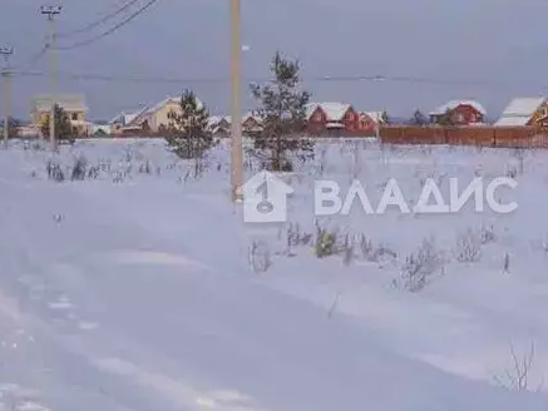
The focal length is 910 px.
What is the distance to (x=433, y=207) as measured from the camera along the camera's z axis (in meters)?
17.6

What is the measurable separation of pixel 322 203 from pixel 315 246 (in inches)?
246

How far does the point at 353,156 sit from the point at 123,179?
46.6 feet

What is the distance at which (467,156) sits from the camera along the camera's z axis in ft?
128

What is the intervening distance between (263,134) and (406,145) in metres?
28.4

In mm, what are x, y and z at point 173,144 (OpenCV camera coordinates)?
(-3816, -2350, 35644)

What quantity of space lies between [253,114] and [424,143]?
103 ft

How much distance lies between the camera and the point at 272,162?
26145 millimetres

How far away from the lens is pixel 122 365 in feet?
22.9

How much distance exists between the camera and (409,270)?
33.5 ft

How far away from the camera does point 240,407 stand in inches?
233

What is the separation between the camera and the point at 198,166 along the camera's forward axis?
29.4 m

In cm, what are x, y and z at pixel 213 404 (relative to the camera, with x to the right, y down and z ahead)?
(-39, 130, 604)

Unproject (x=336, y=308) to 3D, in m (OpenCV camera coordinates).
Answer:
(0.60, 0.99, 8.66)

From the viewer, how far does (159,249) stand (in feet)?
40.8

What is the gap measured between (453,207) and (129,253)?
26.1 ft

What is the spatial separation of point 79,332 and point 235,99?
426 inches

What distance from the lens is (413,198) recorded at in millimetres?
19501
